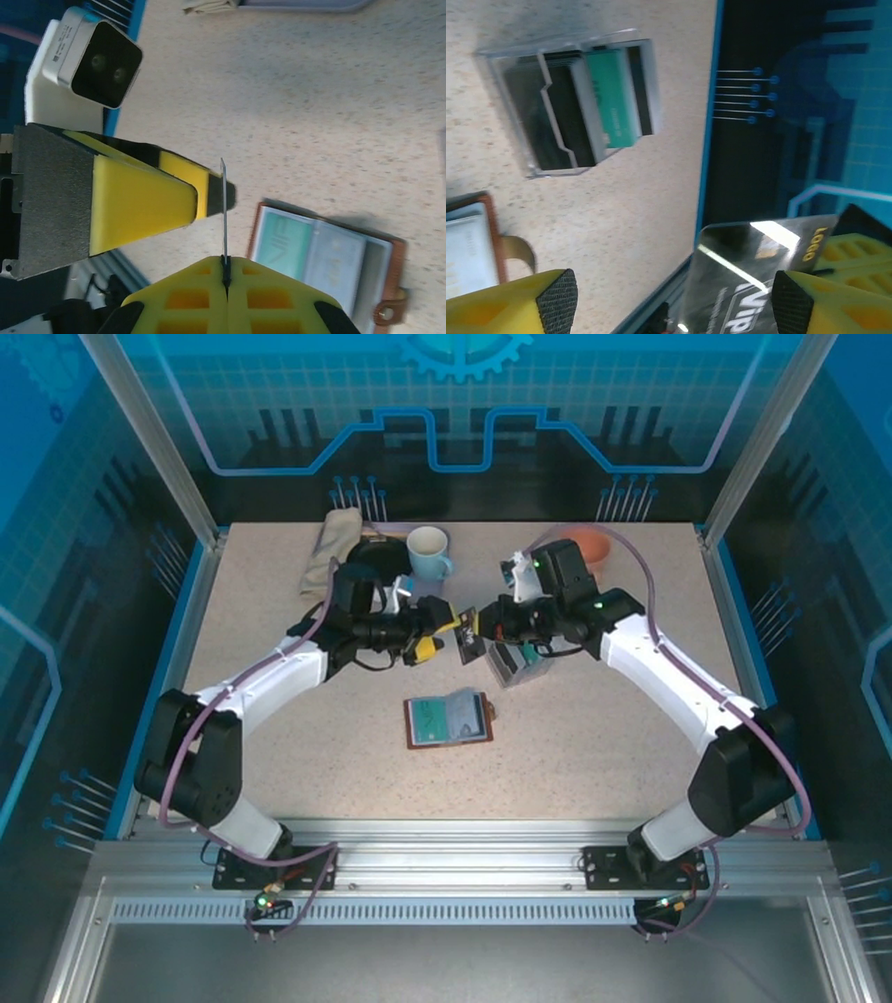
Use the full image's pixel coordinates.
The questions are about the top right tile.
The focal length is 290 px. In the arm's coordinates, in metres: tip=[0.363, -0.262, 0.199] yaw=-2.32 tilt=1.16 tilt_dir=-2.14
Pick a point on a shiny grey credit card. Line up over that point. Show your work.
Shiny grey credit card: at (753, 290)
Going straight down, the gripper lands at: (674, 284)
Error right in the picture ≈ 0.023 m
Error up in the picture ≈ -0.011 m
Picture right, in the arm's axes = (cos(yaw), sin(yaw)) = (cos(-2.32), sin(-2.32)) = (-0.681, -0.732)
Picture up, in the arm's axes = (-sin(yaw), cos(yaw)) = (0.732, -0.681)
Move = error right × picture right + error up × picture up = 0.023 × (-0.681, -0.732) + (-0.011) × (0.732, -0.681) = (-0.024, -0.009) m
Goal = tip + move = (0.363, -0.262) + (-0.024, -0.009) = (0.339, -0.271) m
Length of the move = √((-0.024)² + (-0.009)²) = 0.026 m
Lined up to begin with (within 0.02 m)? 0.026 ≥ 0.02, so no
